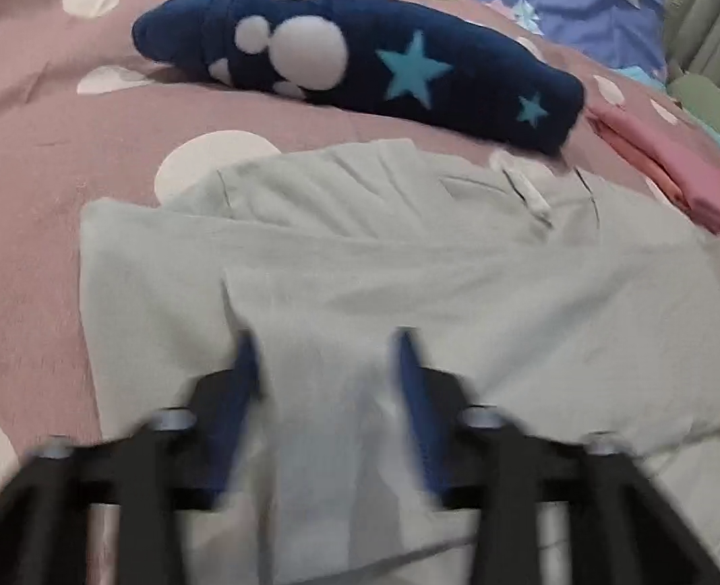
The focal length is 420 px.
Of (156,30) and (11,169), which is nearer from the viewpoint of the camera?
(11,169)

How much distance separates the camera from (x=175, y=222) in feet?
0.511

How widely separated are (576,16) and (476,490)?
1.101m

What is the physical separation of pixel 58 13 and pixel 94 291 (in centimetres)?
37.8

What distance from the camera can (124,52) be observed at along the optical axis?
277 millimetres

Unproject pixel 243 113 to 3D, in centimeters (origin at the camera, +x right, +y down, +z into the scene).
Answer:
(-7.2, -11.0, 23.2)

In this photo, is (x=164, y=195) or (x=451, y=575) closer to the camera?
(x=451, y=575)

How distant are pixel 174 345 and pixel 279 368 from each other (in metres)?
0.037

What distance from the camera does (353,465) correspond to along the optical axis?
129 mm

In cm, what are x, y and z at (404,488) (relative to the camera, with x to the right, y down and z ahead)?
(1.6, 6.7, 13.0)

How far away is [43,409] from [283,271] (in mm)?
111

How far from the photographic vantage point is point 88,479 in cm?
6.4

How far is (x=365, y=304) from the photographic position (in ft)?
0.549

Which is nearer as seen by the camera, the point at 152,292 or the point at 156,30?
the point at 152,292

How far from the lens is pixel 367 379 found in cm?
14.8

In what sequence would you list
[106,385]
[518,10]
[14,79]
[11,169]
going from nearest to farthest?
[106,385]
[11,169]
[14,79]
[518,10]

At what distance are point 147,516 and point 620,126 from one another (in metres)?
0.568

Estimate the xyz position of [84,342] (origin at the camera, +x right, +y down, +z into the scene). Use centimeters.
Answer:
(-10.4, 2.3, 13.3)

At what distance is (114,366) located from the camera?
0.121m

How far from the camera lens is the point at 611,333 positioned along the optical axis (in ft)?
0.660

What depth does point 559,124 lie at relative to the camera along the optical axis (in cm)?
27.6

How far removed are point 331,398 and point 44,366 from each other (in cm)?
11.0

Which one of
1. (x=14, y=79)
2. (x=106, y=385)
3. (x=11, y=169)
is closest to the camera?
(x=106, y=385)
